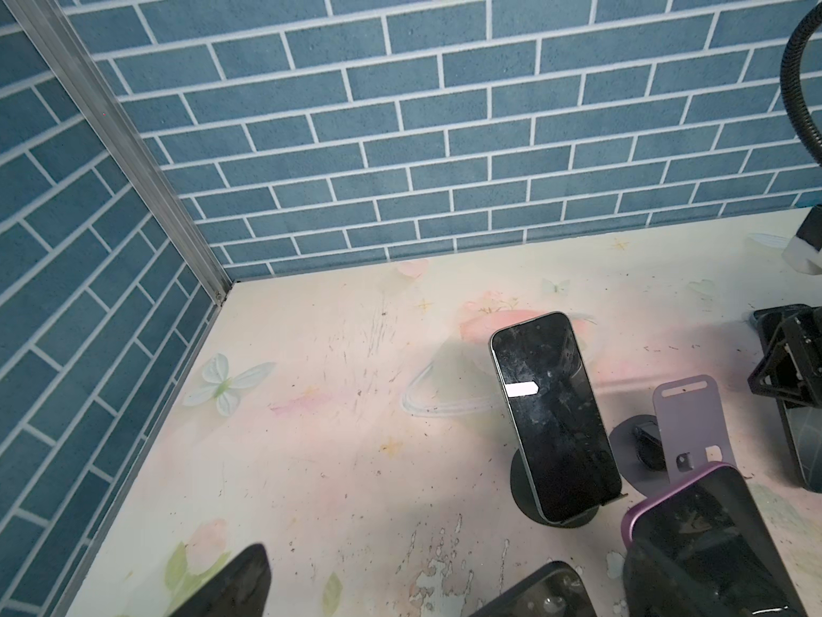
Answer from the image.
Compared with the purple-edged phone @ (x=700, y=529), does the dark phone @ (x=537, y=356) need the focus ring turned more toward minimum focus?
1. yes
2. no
2.
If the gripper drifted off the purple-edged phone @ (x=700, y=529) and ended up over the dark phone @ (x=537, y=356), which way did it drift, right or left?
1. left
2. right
1.
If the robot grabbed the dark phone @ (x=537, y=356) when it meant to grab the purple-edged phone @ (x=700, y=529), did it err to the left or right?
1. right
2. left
2.
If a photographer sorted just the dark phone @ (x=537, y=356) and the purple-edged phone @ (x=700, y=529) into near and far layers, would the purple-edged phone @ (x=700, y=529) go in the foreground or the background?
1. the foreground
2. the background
1.
